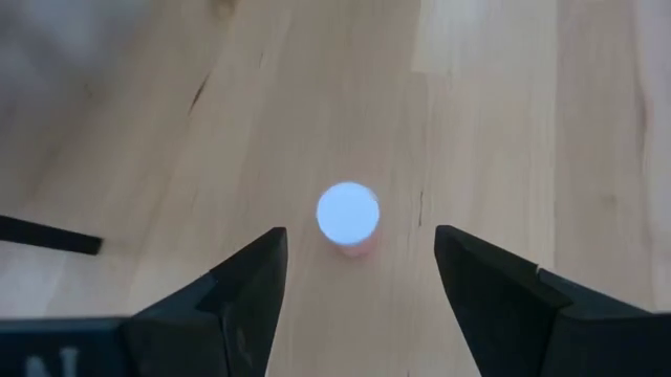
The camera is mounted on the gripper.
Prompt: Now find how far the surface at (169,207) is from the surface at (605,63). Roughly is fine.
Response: approx. 12 inches

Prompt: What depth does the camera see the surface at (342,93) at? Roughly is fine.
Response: approx. 9 inches

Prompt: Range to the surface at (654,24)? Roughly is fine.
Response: approx. 9 inches

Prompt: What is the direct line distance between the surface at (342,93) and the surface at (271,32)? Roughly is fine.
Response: approx. 3 inches

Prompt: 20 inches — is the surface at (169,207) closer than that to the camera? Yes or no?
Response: yes

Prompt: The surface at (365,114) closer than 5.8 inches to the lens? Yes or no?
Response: no

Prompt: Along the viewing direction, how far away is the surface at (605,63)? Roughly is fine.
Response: approx. 9 inches

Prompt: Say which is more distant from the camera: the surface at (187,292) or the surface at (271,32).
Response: the surface at (271,32)

